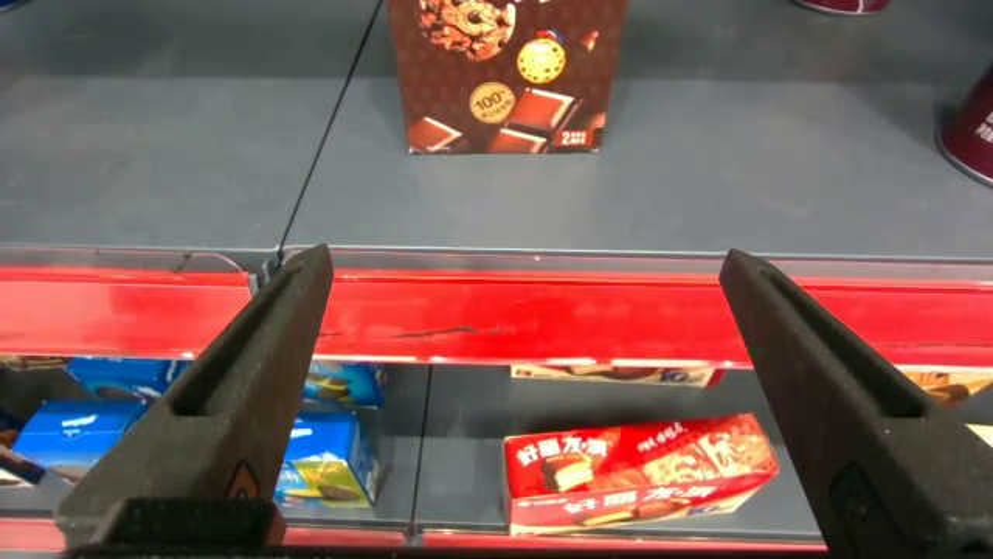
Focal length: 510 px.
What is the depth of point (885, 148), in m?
0.303
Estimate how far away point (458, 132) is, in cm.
32.0
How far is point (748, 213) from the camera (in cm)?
28.3
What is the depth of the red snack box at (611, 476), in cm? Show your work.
Actual size ≈ 25.1 cm
Edges: (506, 487), (776, 461)
Size in the image = √((776 − 506)² + (487 − 461)²) = 271 px
Distance = focal length × actual size / size in the image = 510 × 25.1 / 271 = 47.2 cm
